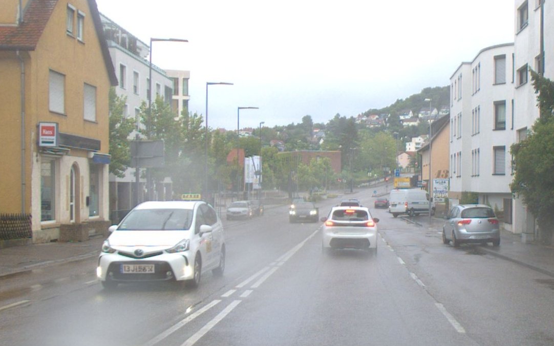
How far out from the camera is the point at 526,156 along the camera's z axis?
25.5 meters

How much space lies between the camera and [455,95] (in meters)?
65.7

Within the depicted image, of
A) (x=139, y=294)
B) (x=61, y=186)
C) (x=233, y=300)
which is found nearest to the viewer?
(x=233, y=300)

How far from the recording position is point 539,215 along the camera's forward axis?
28333mm

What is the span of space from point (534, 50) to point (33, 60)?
2105 cm

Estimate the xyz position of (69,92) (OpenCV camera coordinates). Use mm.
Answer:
(-7935, -2909, 32829)

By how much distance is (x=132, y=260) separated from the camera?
603 inches

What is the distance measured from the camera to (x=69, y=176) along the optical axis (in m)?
32.7

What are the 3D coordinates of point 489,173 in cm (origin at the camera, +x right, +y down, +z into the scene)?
(1400, 2, 5359)

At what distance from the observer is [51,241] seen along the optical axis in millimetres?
30628

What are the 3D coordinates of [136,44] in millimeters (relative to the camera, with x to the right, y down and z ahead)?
(-12410, -10879, 75750)

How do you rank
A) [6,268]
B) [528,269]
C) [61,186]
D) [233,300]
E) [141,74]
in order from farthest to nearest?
[141,74] → [61,186] → [6,268] → [528,269] → [233,300]

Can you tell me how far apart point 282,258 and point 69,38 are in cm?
1435

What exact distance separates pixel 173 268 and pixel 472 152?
156 ft

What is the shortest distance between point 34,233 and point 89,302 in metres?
16.4

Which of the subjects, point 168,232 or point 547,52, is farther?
point 547,52

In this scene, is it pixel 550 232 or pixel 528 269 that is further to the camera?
pixel 550 232

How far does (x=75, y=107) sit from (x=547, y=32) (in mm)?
19395

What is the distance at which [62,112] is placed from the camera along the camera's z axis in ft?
106

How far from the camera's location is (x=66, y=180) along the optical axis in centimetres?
3251

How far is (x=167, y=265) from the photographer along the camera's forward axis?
15.4m

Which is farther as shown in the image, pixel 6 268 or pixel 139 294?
pixel 6 268

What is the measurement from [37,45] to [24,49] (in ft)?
1.47
